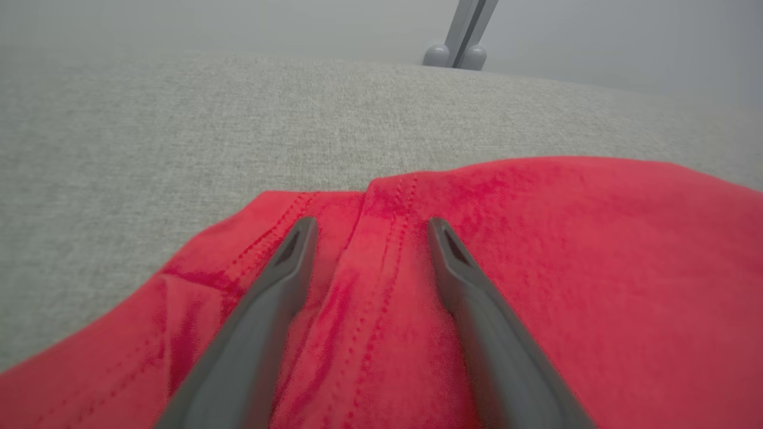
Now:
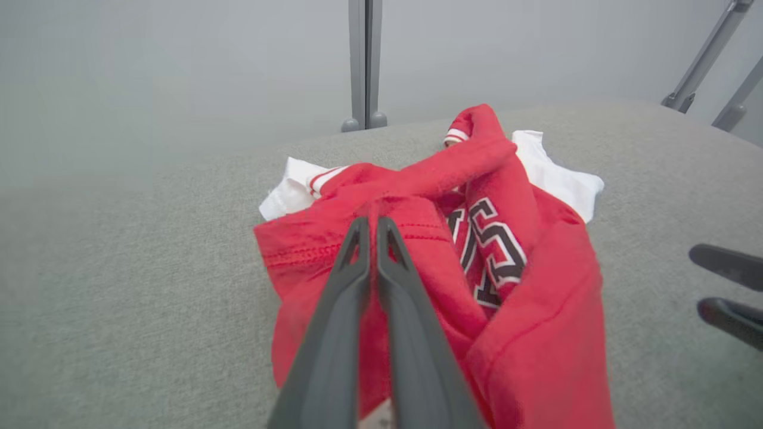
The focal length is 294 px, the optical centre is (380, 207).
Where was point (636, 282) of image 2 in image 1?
out of view
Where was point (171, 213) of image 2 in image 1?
[172, 173]
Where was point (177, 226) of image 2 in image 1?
[178, 216]
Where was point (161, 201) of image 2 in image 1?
[160, 138]
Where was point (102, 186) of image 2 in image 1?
[67, 73]
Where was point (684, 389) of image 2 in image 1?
out of view
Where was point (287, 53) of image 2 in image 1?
out of view
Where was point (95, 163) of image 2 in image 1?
[109, 25]
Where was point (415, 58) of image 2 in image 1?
out of view
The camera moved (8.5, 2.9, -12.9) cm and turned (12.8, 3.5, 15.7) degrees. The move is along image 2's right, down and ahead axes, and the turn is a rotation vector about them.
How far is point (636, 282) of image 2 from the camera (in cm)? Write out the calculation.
Match in image 1: out of view, so can't triangulate
Estimated depth ≈ 18.8 cm
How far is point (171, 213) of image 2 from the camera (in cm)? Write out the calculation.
Match in image 1: (172, 173)
Lens distortion: small
With the camera's turn undone = (172, 173) rotated by (-12.8, -3.5, -15.7) degrees = (147, 302)
Disparity in y = 302 − 213 = 89 px
Pixels from centre = 302 − 207 = 95 px
Depth = (focal length × move down − pixels from centre × move ahead) ÷ disparity = (294 × 2.9 − 95 × (-12.9)) ÷ 89 = (852.6 − (-1225.5)) ÷ 89 = 2078.1 ÷ 89 = 23.3 cm
